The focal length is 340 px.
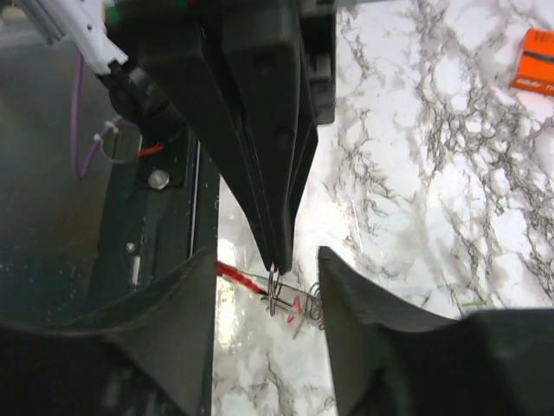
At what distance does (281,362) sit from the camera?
0.366 m

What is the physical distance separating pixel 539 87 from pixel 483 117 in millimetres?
92

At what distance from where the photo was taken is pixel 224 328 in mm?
387

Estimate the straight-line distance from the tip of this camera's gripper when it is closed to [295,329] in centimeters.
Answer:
25.8

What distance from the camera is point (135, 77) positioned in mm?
385

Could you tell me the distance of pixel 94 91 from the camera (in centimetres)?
57.1

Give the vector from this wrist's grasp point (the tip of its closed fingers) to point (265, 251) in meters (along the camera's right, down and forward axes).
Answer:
(-0.001, 0.001, 0.019)

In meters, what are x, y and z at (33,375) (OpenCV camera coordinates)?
(-0.031, 0.021, 0.043)

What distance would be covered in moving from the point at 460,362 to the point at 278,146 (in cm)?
10.5

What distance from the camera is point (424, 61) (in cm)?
53.2

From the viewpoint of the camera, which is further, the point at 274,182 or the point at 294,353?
the point at 294,353

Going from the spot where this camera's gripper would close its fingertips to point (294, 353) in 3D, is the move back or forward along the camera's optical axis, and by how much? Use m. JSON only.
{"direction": "forward", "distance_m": 0.219}

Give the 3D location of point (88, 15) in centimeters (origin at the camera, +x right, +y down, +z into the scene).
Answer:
(-19.6, -20.0, 34.5)

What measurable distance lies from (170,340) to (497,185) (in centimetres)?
46.5

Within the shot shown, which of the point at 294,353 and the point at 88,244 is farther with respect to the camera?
the point at 88,244

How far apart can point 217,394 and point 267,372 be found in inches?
2.24

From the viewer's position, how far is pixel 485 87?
0.499 m

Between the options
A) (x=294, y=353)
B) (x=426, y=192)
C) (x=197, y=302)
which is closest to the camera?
(x=197, y=302)

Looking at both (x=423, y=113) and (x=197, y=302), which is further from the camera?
(x=423, y=113)

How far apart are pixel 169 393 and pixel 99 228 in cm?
43.3

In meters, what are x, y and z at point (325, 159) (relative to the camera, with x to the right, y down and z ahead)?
(0.063, -0.069, 0.472)

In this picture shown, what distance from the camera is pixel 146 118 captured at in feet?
1.467

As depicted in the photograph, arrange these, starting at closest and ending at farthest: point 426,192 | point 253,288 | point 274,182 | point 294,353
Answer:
point 274,182, point 294,353, point 253,288, point 426,192

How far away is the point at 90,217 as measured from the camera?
0.465 m

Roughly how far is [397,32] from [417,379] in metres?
0.636

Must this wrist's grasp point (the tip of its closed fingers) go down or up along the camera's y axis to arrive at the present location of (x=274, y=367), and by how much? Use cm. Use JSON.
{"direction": "down", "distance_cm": 14.9}

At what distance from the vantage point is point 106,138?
526mm
